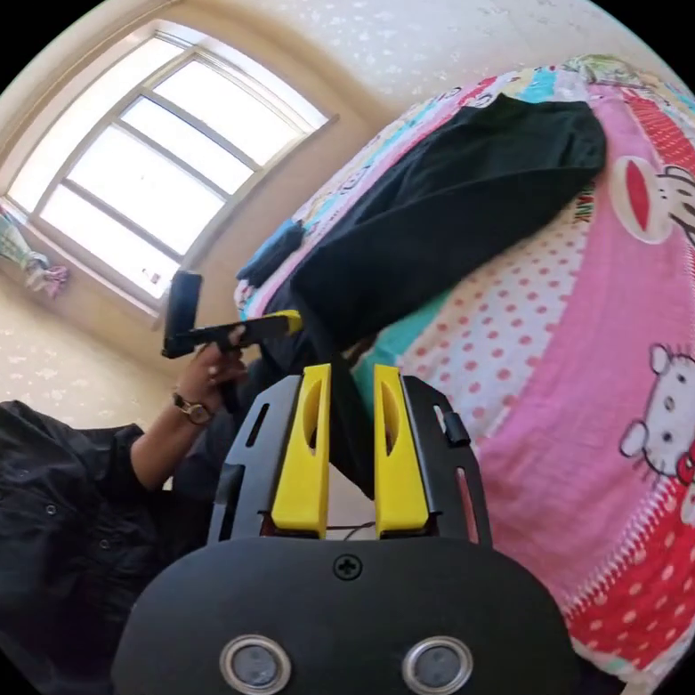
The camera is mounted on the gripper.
### Estimate how far the spot at pixel [276, 459] lies from the spot at pixel [509, 219] in the physical scene.
Looks like 259 millimeters.

### Which is at less depth: the spot at pixel [541, 216] or the spot at pixel [198, 465]?
The spot at pixel [541, 216] is in front.

### Estimate depth: the spot at pixel [420, 243].
The camera is 204 millimeters from the spot at pixel [420, 243].

### Range to the spot at pixel [538, 351]?
Its depth is about 131 millimeters.

### What's the depth to the spot at pixel [509, 219]?
The camera is 188 millimeters from the spot at pixel [509, 219].

### Is the spot at pixel [201, 239] farther from the camera than the spot at pixel [276, 459], or is it the other way around?
The farther one is the spot at pixel [201, 239].

### Give me the direct distance from the spot at pixel [420, 243] to the spot at pixel [201, 239].
About 1481 millimeters, straight-line.

